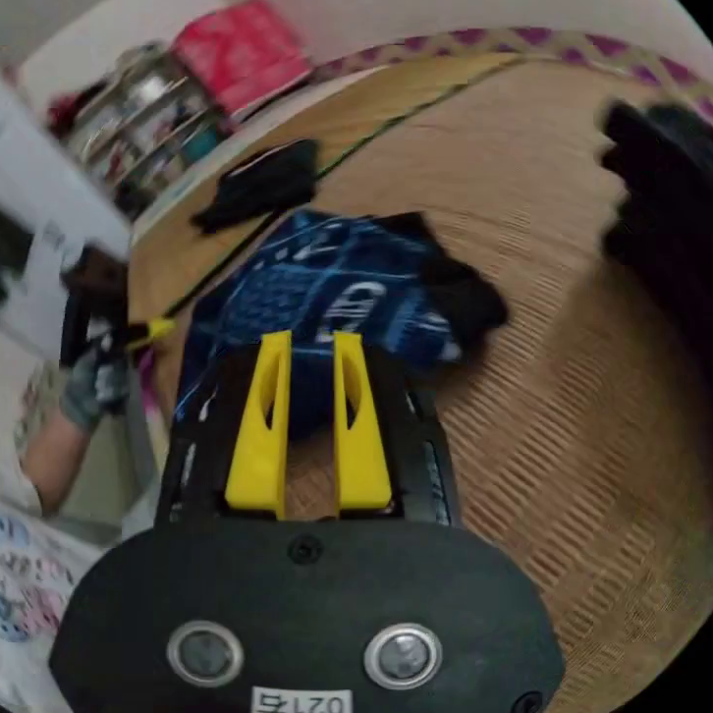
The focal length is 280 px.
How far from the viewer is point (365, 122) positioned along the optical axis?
589 millimetres

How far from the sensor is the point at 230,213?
508 millimetres

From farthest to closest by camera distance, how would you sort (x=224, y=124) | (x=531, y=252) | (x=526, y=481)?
(x=224, y=124), (x=531, y=252), (x=526, y=481)

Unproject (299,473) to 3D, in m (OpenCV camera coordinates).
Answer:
(-0.047, 0.102, 0.227)

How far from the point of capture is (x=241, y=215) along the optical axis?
50.8cm

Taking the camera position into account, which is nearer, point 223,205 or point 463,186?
point 463,186

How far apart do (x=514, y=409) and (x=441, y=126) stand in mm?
576

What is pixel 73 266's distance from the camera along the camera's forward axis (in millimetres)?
1233

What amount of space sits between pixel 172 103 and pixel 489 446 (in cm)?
291.6

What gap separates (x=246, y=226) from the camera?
1.609ft

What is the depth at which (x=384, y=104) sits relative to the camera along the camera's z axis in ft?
2.087

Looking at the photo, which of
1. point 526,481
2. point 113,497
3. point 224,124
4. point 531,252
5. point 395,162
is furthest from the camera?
point 224,124

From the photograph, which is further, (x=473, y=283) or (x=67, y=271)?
(x=67, y=271)

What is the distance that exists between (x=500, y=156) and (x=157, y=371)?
0.652 m

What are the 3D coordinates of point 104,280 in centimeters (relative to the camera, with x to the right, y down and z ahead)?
(-185.6, -54.1, 146.1)

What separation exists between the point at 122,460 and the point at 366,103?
2.260 metres

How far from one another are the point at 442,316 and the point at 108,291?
2373 mm

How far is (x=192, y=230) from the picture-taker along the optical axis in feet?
2.063

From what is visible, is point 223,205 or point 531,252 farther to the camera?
point 223,205

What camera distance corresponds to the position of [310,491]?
21.6cm

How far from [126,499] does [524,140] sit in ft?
7.001

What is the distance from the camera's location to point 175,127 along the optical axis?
1478 mm

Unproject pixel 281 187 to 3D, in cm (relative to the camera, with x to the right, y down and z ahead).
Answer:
(-14.2, -33.6, 47.5)
